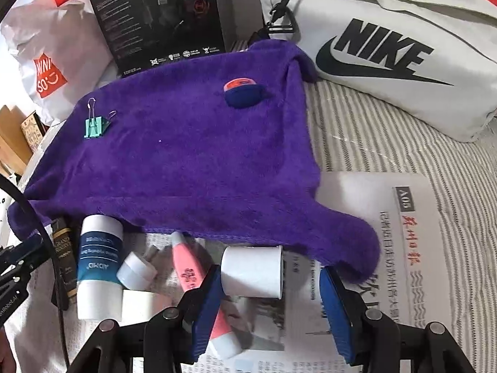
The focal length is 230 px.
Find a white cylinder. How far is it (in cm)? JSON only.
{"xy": [252, 272], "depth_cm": 10.6}
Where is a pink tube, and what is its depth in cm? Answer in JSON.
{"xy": [223, 345], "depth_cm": 10.6}
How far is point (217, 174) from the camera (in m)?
0.165
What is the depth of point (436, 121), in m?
0.180
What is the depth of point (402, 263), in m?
0.125
